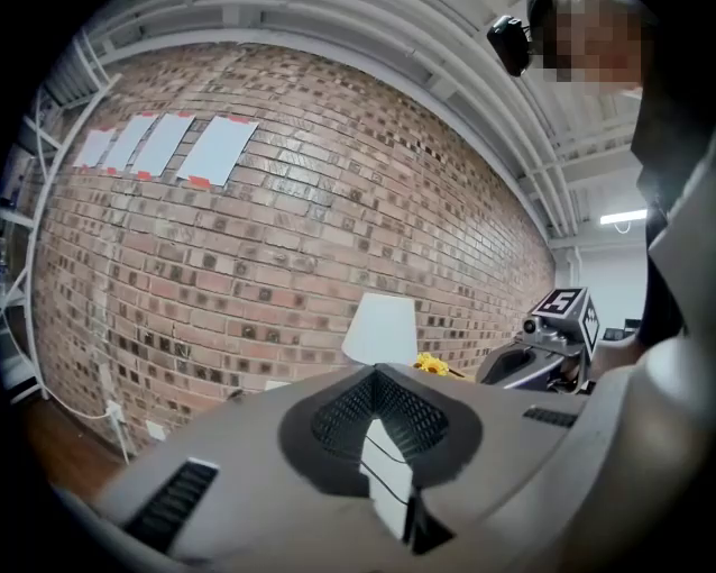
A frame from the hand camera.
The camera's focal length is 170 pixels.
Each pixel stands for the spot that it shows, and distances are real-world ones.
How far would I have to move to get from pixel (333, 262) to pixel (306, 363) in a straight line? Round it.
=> 36 centimeters
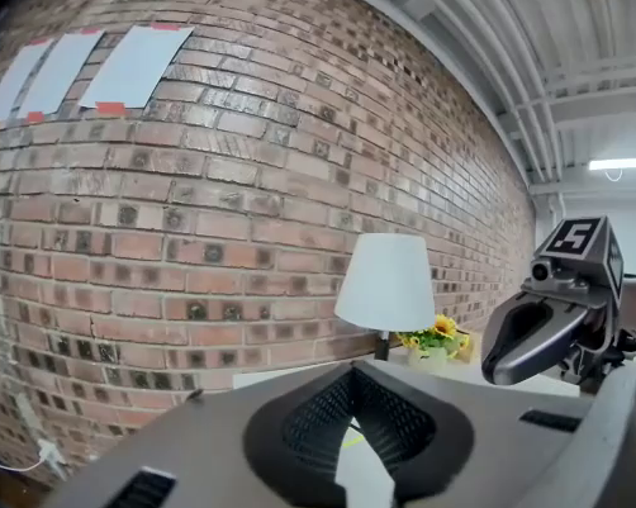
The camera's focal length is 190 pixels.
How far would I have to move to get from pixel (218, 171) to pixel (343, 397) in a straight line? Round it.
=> 46 centimeters
